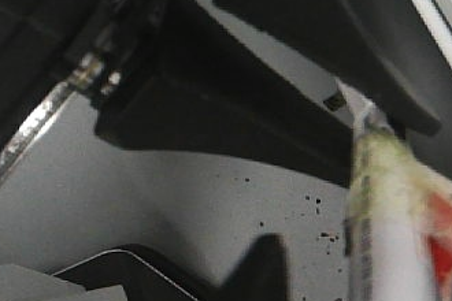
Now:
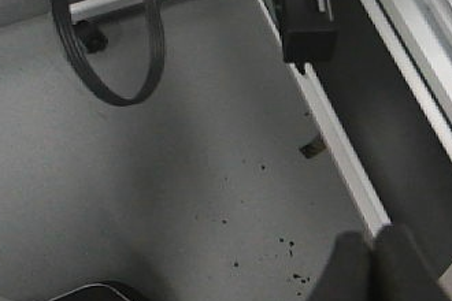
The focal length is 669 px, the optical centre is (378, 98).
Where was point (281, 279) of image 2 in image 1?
[309, 239]
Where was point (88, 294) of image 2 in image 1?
[108, 260]
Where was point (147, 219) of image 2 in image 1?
[168, 179]
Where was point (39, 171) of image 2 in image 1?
[55, 132]
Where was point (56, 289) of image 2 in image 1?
[79, 254]
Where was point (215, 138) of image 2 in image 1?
hidden
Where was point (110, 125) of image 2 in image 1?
hidden
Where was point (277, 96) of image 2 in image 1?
hidden
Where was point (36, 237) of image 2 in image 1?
[55, 200]
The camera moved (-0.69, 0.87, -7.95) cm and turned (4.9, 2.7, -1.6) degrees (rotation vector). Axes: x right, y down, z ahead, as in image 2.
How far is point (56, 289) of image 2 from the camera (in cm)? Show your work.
In image 1: (79, 254)
Lens distortion: too large to triangulate
Depth by eye ≈ 106.9 cm
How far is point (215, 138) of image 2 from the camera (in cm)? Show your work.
In image 1: hidden, so can't triangulate
Depth by eye ≈ 123.8 cm
